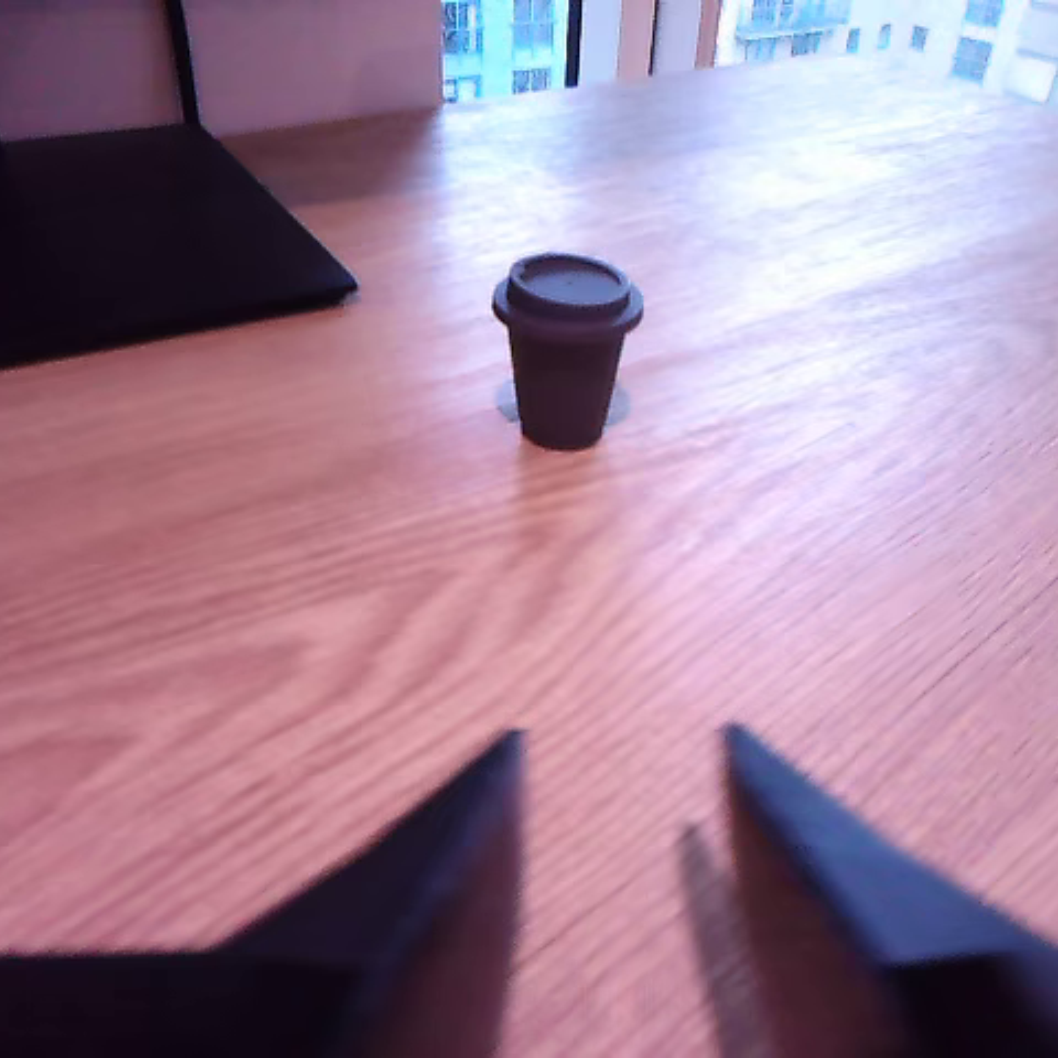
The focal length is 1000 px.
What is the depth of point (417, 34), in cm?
49.1
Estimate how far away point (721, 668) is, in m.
0.196
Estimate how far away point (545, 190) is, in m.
0.419
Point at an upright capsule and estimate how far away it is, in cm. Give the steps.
Position in the image: (567, 351)
Edges: (524, 434), (584, 256)
Span in the image = √((584 - 524)² + (434 - 256)²) = 188 px
Actual span ≈ 4.7 cm
Distance from the camera = focal length × actual span / span in the image = 1000 × 4.7 / 188 = 25.0 cm
